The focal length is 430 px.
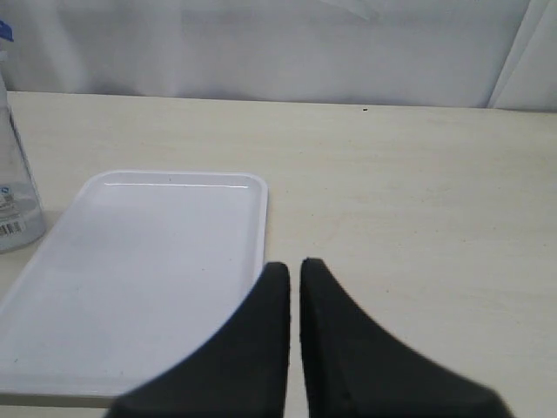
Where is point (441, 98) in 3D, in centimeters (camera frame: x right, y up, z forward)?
(25.8, 14.7, 67.9)

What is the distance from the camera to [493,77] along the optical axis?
25.67 inches

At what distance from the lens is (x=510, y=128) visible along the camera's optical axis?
627 millimetres

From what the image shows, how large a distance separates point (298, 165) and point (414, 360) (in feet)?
1.55

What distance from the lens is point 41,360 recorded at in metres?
0.31

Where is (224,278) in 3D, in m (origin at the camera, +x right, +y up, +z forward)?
(-0.046, -0.075, 0.375)

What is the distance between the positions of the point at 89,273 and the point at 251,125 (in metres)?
0.33

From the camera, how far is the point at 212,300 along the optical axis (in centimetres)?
35.6

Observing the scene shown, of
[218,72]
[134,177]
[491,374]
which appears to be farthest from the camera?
[218,72]

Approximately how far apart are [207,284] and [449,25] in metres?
0.50

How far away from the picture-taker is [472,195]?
1.591 feet

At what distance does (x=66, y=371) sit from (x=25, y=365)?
0.101 ft

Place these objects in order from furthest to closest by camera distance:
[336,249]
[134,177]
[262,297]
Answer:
[134,177] → [336,249] → [262,297]

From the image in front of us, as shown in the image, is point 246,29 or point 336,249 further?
point 246,29

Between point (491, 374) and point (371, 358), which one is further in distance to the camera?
point (491, 374)

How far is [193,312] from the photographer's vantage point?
13.60 inches

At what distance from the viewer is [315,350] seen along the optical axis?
0.275ft

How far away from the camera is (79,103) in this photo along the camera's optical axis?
0.68 metres

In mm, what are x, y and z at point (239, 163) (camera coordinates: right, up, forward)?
(-48, 36, 538)

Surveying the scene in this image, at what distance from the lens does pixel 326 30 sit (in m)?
0.63

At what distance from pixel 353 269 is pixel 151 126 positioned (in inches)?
14.90

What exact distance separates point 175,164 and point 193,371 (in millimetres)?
489
